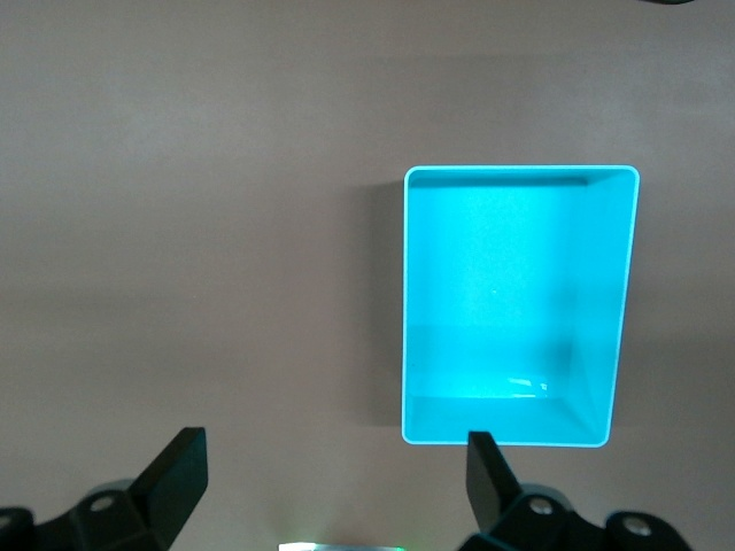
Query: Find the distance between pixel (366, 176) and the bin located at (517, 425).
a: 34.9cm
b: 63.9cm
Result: a
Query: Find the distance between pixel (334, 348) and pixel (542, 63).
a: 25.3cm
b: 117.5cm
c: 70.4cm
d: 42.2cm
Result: d
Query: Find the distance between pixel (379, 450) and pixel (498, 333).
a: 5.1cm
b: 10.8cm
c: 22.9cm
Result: c
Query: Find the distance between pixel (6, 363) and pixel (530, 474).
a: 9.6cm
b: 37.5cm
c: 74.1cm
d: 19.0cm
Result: c
